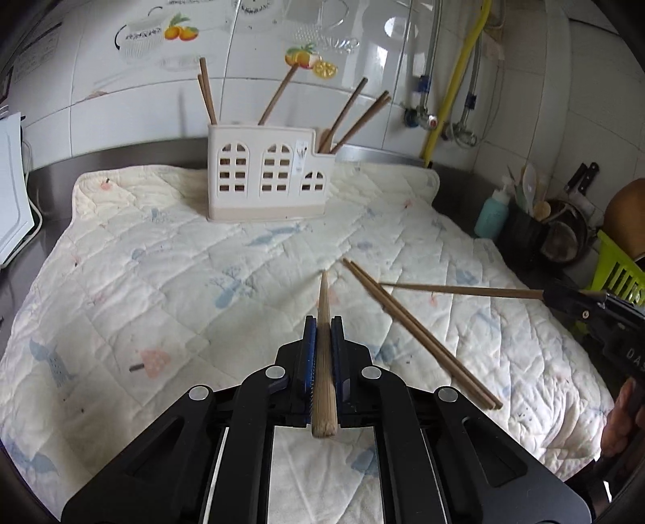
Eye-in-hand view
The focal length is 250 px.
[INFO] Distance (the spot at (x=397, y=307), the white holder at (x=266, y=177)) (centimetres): 24.4
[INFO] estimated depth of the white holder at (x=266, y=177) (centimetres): 33.0
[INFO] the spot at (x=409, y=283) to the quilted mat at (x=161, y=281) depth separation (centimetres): 7.5
